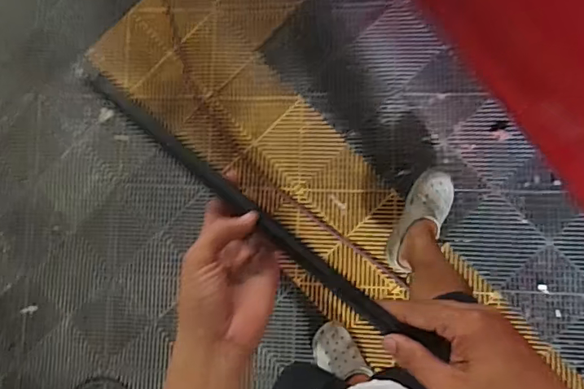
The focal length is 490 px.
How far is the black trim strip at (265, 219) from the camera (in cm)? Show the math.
Edge pixels: (88, 83), (446, 361)
True size: about 38.8 cm
Apparent size = sqrt((446 - 88)^2 + (361 - 83)^2) = 453 px
Distance = focal length * true size / apparent size = 490 * 38.8 / 453 = 42.0 cm
